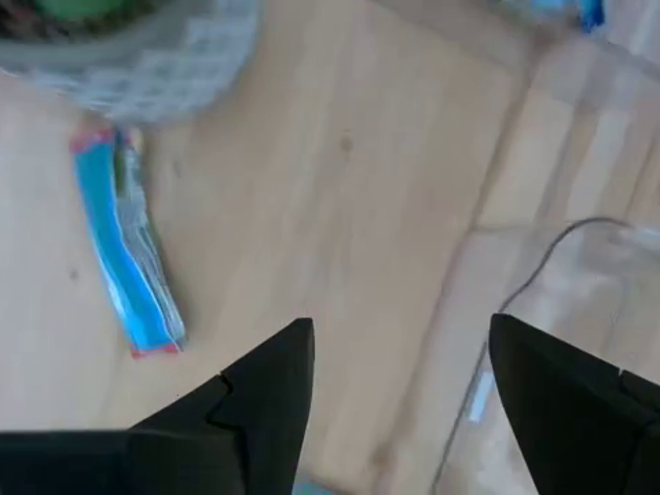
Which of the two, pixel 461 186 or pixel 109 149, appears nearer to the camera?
pixel 109 149

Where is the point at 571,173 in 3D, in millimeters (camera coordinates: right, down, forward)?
(172, -52, 306)

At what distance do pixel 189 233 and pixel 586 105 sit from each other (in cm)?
28.1

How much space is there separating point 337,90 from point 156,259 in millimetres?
148

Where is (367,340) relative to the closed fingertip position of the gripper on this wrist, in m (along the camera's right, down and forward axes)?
(0.009, 0.043, 0.192)

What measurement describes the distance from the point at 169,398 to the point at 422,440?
0.18 metres

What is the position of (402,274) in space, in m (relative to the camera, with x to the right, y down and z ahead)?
(0.049, 0.018, 0.298)

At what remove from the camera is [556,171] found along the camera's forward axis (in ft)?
1.00

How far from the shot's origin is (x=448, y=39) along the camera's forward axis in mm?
279

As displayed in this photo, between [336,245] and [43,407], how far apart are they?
20.2cm

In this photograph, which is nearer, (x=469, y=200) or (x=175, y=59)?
(x=175, y=59)

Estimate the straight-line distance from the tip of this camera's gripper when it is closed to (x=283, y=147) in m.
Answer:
0.19

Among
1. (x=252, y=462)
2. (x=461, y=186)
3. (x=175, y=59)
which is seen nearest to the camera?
(x=252, y=462)

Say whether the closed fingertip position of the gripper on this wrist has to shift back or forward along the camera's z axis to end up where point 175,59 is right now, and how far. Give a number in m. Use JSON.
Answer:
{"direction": "forward", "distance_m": 0.097}

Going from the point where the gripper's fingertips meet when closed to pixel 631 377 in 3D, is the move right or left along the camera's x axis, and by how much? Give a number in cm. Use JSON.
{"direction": "right", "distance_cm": 3.2}

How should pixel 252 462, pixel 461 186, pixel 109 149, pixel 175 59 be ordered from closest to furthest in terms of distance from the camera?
pixel 252 462 < pixel 175 59 < pixel 109 149 < pixel 461 186

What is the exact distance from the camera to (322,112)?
0.899 feet

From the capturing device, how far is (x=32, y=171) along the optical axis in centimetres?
25.5

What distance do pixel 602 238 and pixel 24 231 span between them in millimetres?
379

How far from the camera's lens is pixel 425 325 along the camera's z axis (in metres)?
0.31

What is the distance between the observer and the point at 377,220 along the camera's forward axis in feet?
0.95

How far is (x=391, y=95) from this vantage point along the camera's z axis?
27.9 centimetres

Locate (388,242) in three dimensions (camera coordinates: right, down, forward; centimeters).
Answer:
(3.9, -0.3, 29.3)

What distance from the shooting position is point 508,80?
11.38 inches

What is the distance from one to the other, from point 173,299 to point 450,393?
0.20m

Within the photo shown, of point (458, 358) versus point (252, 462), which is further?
point (458, 358)

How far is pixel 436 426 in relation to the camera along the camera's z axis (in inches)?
12.55
